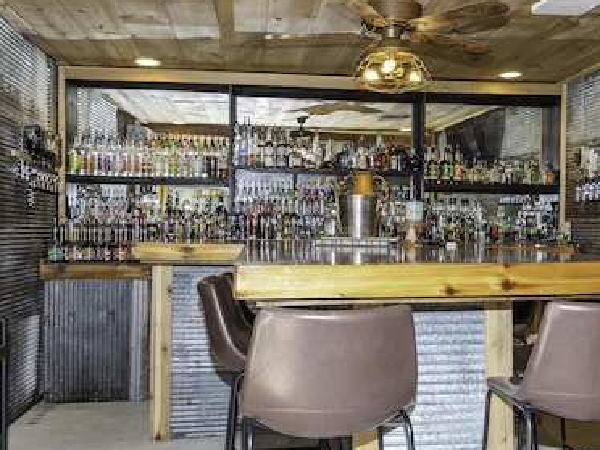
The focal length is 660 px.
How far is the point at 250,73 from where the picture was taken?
522cm

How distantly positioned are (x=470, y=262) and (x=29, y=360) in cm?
355

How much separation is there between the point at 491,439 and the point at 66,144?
13.4 feet

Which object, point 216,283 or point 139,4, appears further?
point 139,4

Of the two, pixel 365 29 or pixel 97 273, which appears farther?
pixel 97 273

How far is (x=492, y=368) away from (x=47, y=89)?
4.00 m

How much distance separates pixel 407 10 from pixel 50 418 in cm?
321

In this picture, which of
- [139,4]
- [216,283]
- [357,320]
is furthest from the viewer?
[139,4]

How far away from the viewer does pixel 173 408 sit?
3.76m

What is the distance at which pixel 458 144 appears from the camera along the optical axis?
5.71m

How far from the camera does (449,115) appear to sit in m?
5.69

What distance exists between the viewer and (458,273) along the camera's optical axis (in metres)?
1.75

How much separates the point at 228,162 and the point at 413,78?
2401 millimetres

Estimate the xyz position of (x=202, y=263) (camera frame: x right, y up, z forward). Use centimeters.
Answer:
(-53, -21, 370)

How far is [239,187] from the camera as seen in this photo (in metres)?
5.39

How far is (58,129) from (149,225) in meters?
0.96

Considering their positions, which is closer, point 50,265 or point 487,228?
point 50,265

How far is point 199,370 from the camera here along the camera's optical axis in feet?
12.4

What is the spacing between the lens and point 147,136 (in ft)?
18.6

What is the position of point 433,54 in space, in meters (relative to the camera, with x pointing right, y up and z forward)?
(0.91, 1.17, 4.46)

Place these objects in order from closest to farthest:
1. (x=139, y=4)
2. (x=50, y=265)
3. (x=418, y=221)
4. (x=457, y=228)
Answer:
(x=418, y=221) → (x=139, y=4) → (x=50, y=265) → (x=457, y=228)

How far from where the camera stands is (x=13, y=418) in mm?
4152

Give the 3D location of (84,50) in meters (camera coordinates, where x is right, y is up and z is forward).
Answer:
(-1.47, 1.20, 4.72)
